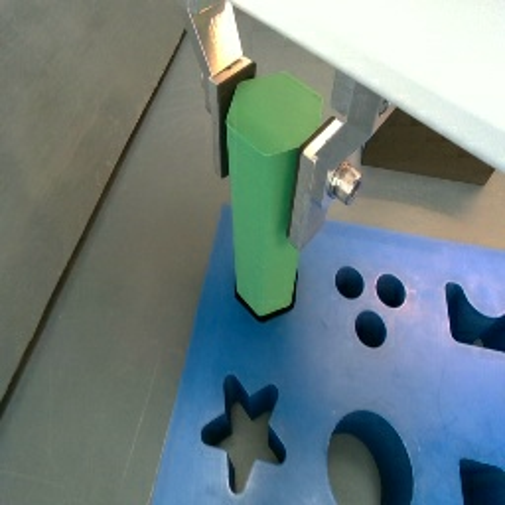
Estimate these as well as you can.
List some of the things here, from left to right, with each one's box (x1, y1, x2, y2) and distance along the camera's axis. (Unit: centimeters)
blue shape sorting board: [154, 209, 505, 505]; 18.4 cm
brown wooden block: [361, 108, 493, 185]; 29.2 cm

